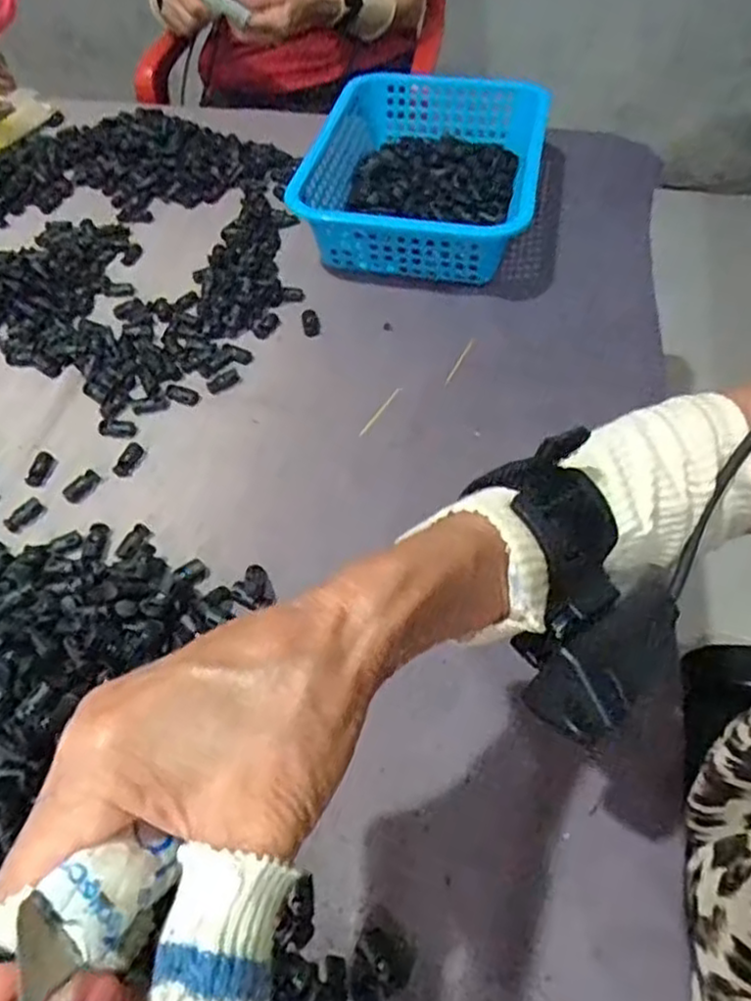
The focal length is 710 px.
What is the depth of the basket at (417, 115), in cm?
72.9
